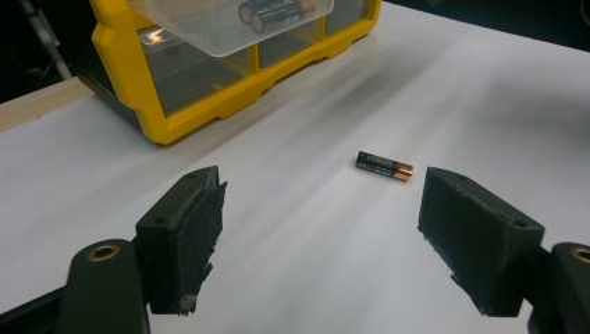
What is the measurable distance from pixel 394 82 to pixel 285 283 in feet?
0.966

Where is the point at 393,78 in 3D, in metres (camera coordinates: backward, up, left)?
(-0.393, 0.115, -0.130)

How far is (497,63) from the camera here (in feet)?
1.432

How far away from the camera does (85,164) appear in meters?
0.268

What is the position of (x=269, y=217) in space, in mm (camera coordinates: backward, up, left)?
(-238, -40, 19)

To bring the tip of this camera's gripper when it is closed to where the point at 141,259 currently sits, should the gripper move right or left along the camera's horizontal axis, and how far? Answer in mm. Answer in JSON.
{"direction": "left", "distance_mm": 45}

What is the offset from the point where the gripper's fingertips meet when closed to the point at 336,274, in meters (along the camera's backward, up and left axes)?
(-0.095, -0.068, -0.019)

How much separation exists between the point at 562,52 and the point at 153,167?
0.613 meters

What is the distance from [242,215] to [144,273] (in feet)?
0.567

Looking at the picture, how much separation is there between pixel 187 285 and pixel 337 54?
41.4 cm

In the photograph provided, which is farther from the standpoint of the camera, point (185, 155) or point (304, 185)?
point (185, 155)

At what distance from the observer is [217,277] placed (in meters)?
0.203

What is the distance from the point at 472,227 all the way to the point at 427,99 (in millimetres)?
324

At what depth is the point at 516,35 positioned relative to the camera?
0.513 meters

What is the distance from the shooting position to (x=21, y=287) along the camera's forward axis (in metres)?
0.194

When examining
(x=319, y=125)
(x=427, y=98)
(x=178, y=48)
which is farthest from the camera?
(x=427, y=98)

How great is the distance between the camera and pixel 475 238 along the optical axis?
0.077 m

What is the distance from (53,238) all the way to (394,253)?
250 millimetres

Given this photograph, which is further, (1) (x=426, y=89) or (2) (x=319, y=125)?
(1) (x=426, y=89)

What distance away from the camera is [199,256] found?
8.1cm

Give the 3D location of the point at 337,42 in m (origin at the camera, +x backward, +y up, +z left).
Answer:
(-0.418, 0.172, -0.061)

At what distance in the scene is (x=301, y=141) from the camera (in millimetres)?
301

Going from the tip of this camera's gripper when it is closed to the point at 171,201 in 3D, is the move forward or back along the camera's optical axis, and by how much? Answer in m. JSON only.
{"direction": "back", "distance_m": 0.036}

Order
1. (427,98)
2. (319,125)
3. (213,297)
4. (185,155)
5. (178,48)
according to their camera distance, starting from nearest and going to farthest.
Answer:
(213,297) → (178,48) → (185,155) → (319,125) → (427,98)

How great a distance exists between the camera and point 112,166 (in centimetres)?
26.9

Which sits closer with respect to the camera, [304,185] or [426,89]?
[304,185]

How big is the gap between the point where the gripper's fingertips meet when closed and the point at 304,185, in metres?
0.149
